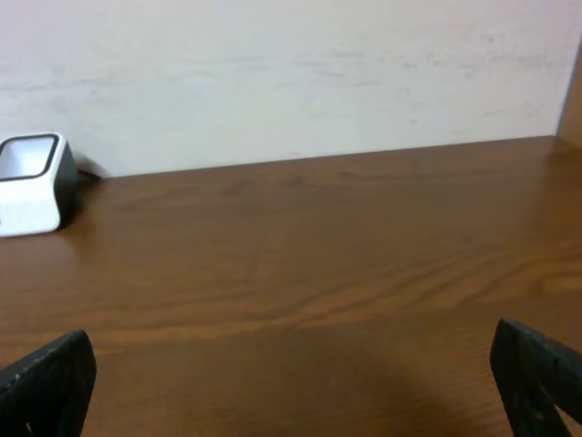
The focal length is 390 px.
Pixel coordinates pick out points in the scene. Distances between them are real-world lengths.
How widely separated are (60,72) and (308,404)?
1.666ft

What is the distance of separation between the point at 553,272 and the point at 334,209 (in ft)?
0.76

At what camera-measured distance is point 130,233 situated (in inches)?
17.72

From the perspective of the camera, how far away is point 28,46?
487mm

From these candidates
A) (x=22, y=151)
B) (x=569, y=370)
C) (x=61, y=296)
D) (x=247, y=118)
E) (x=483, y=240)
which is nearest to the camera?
(x=569, y=370)

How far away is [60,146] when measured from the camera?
0.48 meters

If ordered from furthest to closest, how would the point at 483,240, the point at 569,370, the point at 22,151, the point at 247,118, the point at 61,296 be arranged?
the point at 247,118, the point at 22,151, the point at 483,240, the point at 61,296, the point at 569,370

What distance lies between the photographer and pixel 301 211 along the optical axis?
0.47 metres

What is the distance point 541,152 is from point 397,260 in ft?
1.24

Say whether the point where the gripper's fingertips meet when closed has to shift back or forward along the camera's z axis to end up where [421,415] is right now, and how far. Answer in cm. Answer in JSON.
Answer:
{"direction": "forward", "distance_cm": 15.5}

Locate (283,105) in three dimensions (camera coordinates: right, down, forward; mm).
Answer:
(-11, -164, 568)

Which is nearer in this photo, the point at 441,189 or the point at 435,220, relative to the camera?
the point at 435,220

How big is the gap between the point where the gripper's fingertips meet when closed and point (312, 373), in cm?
20.1

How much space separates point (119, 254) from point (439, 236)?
13.45 inches

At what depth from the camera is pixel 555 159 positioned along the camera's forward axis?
1.879ft

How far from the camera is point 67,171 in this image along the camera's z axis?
1.604 feet

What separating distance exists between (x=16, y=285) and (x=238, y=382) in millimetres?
256

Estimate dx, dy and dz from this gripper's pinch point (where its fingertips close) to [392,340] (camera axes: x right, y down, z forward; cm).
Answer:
(7.9, 5.9, 20.9)

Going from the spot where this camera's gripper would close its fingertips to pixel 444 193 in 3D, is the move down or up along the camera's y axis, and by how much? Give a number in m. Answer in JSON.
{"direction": "up", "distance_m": 0.066}

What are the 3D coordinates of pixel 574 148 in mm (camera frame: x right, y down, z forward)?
(435, -107, 604)

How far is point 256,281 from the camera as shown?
369 millimetres

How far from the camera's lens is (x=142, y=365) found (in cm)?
29.1

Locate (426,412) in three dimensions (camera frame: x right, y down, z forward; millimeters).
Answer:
(87, 124, 252)

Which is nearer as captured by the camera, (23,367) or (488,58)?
(23,367)

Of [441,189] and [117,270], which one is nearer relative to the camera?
[117,270]

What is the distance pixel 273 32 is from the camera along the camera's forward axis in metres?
0.52

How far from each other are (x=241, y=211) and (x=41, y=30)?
336 millimetres
